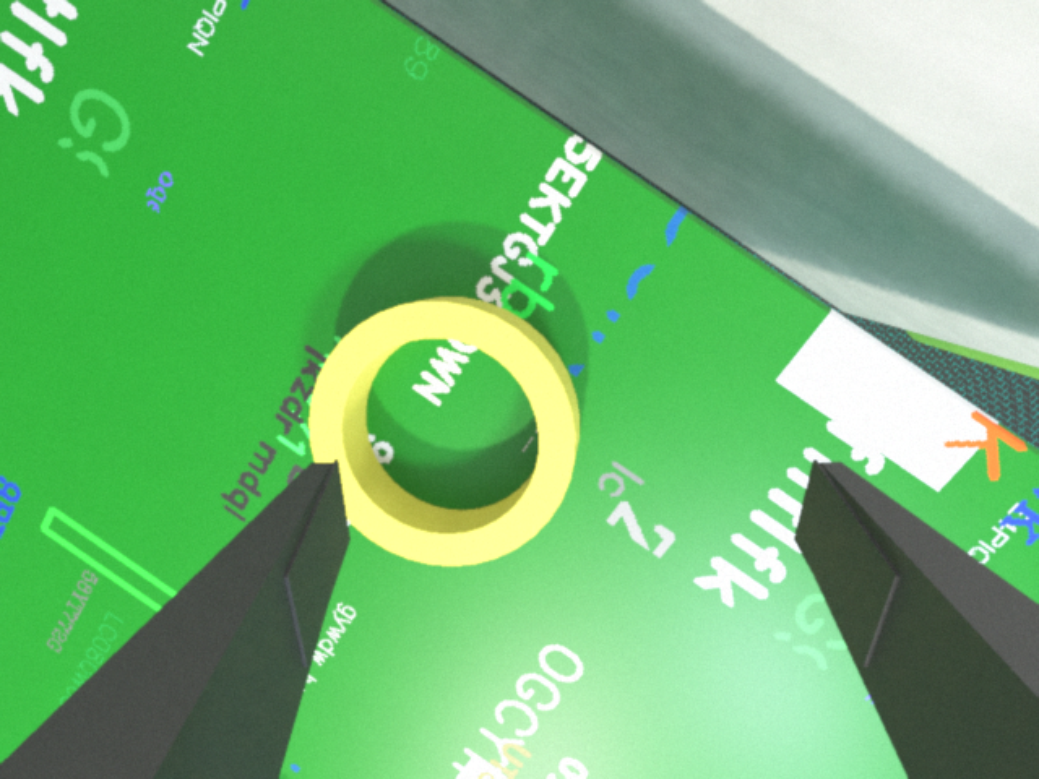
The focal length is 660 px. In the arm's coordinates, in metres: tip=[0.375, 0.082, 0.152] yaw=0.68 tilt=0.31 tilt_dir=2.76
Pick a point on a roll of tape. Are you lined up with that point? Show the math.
Roll of tape: at (385, 497)
Spot straight below the gripper: (600, 365)
Error right in the image ≈ -0.084 m
Error up in the image ≈ -0.054 m
Image right, in the arm's axes = (cos(yaw), sin(yaw)) = (cos(0.68), sin(0.68)) = (0.778, 0.629)
Image up, in the arm's axes = (-sin(yaw), cos(yaw)) = (-0.629, 0.778)
Move = error right · image right + error up · image up = -0.084 · (0.778, 0.629) + (-0.054) · (-0.629, 0.778) = (-0.031, -0.095) m
Goal = tip + move = (0.375, 0.082) + (-0.031, -0.095) = (0.344, -0.013) m
Distance to move = √((-0.031)² + (-0.095)²) = 0.100 m
Lined up (within 0.02 m)? 0.100 ≥ 0.02, so no
